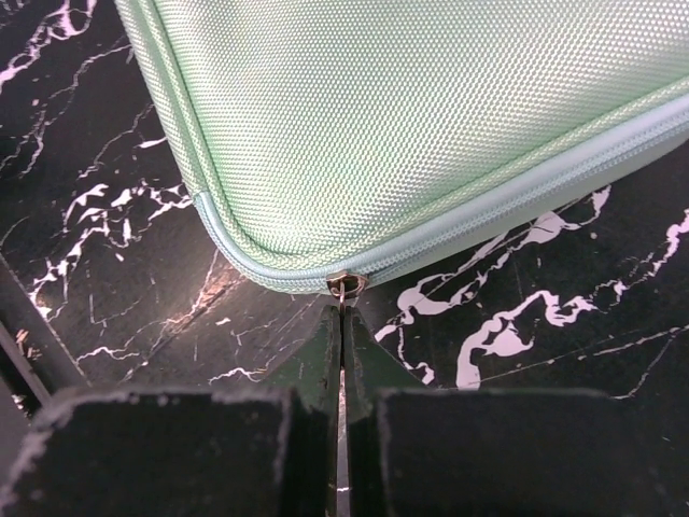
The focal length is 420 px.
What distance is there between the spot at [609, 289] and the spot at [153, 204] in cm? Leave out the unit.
25.5
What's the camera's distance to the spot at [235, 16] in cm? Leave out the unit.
15.5
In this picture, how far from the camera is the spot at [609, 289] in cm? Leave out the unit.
20.6
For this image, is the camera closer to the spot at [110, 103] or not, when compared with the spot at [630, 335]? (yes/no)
no
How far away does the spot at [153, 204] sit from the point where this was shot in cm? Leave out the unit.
25.2
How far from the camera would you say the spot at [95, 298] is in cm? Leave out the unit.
25.4
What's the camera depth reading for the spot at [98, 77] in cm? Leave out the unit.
26.4
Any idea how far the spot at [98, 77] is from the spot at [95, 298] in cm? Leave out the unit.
14.0
